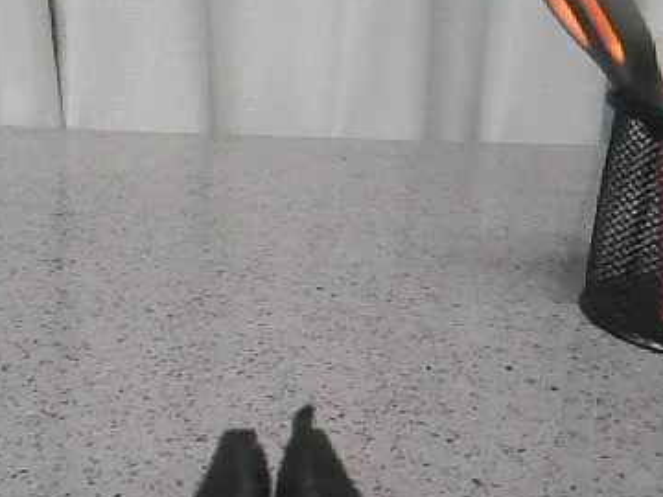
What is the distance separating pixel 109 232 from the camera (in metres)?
0.459

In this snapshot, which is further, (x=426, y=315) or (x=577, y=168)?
(x=577, y=168)

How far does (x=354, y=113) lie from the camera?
646mm

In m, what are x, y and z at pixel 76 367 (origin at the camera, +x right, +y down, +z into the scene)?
(-0.094, 0.044, 0.332)

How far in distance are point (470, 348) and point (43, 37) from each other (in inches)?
15.05

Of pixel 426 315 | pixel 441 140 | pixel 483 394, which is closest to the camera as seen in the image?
pixel 483 394

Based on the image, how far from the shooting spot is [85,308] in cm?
37.7

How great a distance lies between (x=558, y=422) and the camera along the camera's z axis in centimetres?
32.1

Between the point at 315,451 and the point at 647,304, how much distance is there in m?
0.301

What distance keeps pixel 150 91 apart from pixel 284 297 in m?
0.280

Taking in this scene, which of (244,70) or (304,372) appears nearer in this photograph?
(304,372)

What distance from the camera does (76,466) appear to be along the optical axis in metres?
0.276

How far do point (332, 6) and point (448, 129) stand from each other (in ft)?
0.434

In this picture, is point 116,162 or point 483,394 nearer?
point 483,394

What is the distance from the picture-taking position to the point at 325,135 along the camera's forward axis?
656 mm

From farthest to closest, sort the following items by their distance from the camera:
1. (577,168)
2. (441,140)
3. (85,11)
(441,140) → (577,168) → (85,11)

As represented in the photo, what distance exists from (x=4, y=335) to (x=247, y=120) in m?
0.342

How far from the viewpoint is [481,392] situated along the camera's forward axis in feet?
1.101

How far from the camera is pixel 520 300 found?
1.359ft

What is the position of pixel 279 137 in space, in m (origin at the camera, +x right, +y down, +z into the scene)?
(-0.038, -0.081, 0.654)

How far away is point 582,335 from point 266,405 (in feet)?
0.479

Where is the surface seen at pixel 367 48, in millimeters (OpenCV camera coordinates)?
(24, -137, 624)

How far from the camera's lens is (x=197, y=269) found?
1.385 feet
